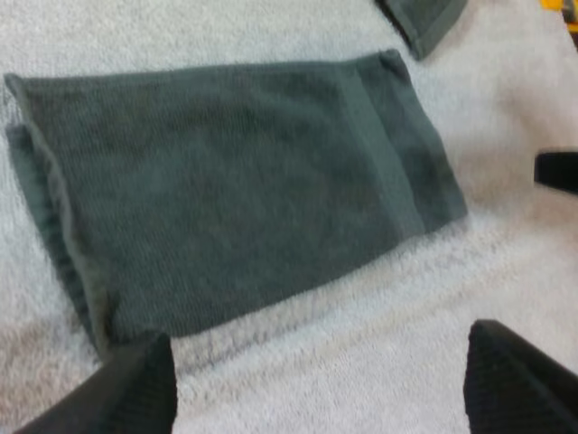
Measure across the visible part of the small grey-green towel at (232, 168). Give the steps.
True span ≈ 14.9 cm
Opposite edges: (195, 69), (282, 299)
Apparent span = √((282 − 195)² + (299 − 69)²) = 246 px
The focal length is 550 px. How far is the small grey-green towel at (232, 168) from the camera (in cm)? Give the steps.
Depth = focal length × true span / apparent span = 550 × 14.9 / 246 = 33.3 cm
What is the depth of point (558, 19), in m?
0.600
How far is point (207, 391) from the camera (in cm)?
28.8
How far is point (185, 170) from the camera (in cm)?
31.5
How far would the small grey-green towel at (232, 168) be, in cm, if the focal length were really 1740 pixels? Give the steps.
Depth = focal length × true span / apparent span = 1740 × 14.9 / 246 = 105.4 cm
